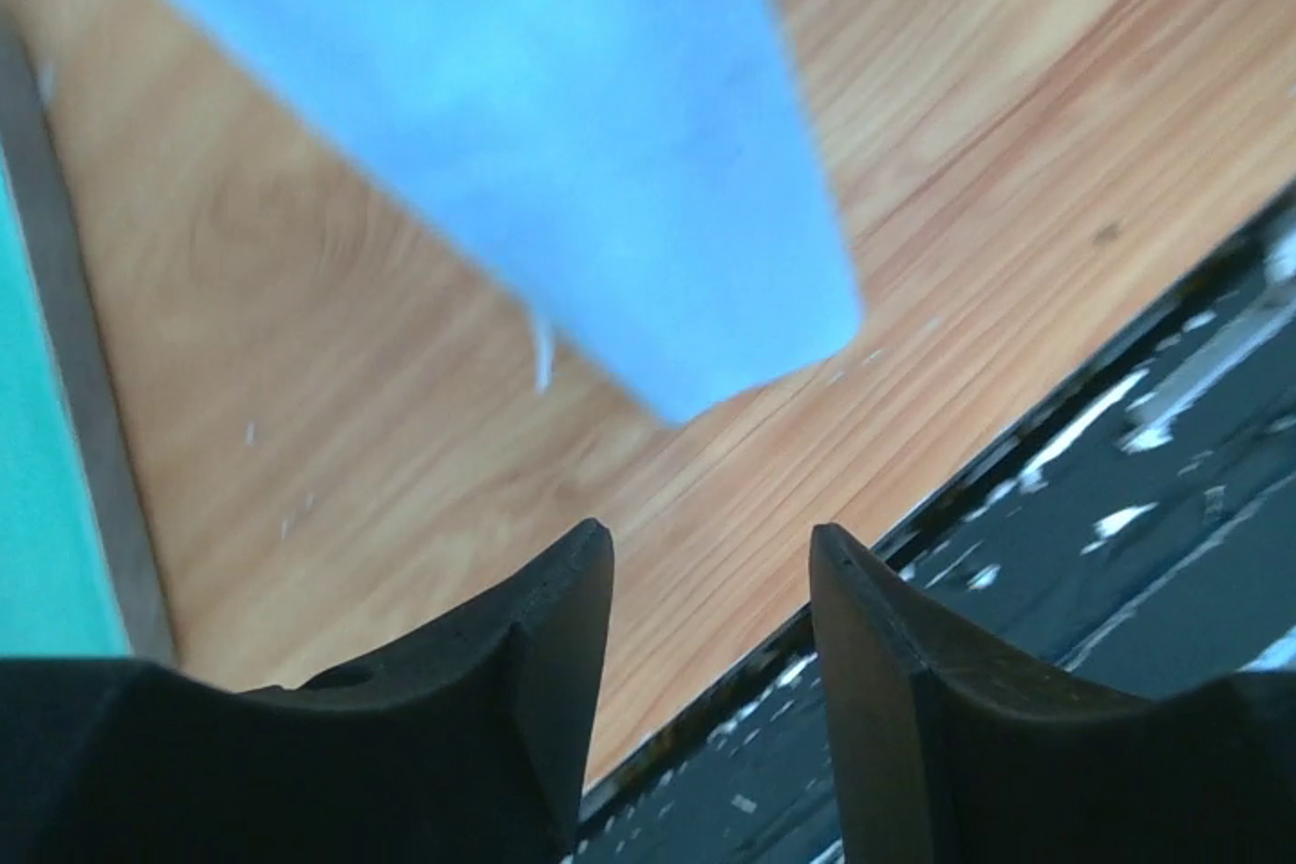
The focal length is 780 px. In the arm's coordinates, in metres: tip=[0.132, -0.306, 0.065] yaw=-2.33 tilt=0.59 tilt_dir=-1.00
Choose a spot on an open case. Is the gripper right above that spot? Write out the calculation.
Open case: at (2, 358)
Where the gripper would land: (675, 445)
Offset right in the image: about -0.149 m
Offset up in the image: about 0.027 m
Image right, in the arm's axes = (cos(yaw), sin(yaw)) = (cos(-2.33), sin(-2.33)) = (-0.688, -0.725)
Image up, in the arm's axes = (-sin(yaw), cos(yaw)) = (0.725, -0.688)
Move = offset right * image right + offset up * image up = -0.149 * (-0.688, -0.725) + 0.027 * (0.725, -0.688) = (0.122, 0.089) m
New position = tip + move = (0.132, -0.306) + (0.122, 0.089) = (0.254, -0.217) m
Length of the move = sqrt(0.122^2 + 0.089^2) = 0.151 m
Lined up (within 0.02 m)? 0.151 >= 0.02, so no
